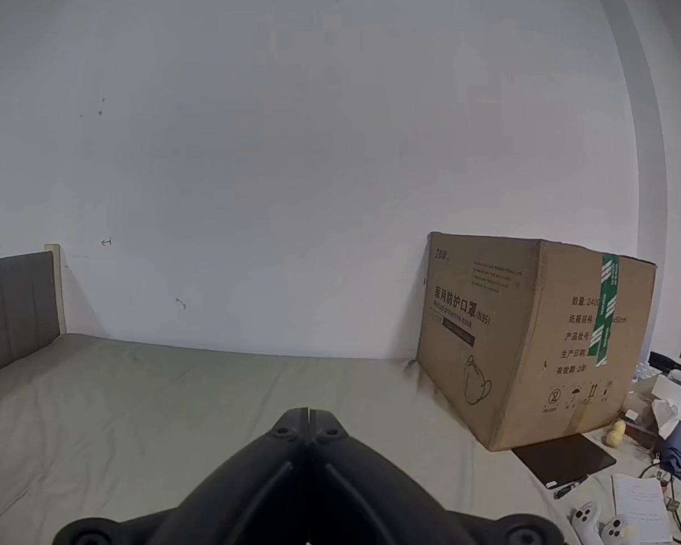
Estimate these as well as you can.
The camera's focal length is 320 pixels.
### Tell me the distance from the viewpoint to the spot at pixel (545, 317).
About 588 mm.

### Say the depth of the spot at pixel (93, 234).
About 1001 mm.

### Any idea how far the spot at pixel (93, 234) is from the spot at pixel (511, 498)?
About 1560 mm.

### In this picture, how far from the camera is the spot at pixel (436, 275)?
About 1107 mm.

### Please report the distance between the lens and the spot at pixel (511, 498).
About 457 mm.

